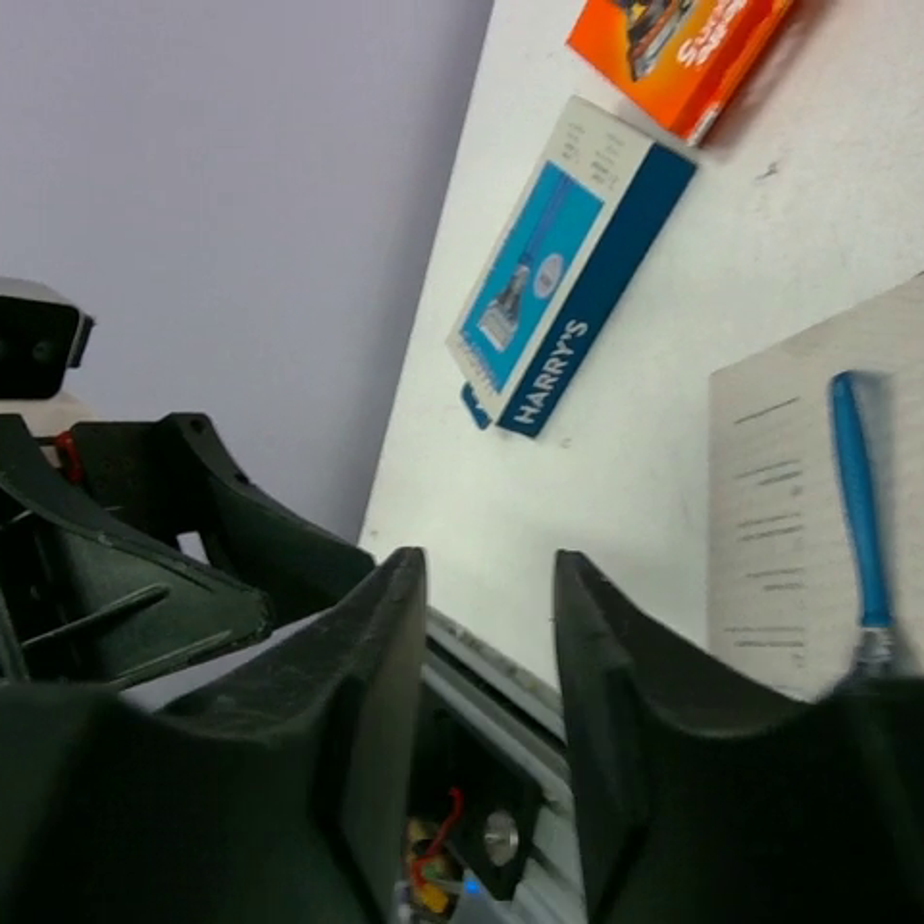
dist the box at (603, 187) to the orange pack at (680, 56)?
In the real scene, the box at (603, 187) and the orange pack at (680, 56) are separated by 79 mm, point to point.

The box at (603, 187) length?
The longest measurement of the box at (603, 187) is around 209 mm.

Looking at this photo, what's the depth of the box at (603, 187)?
The depth at the box at (603, 187) is 428 mm.

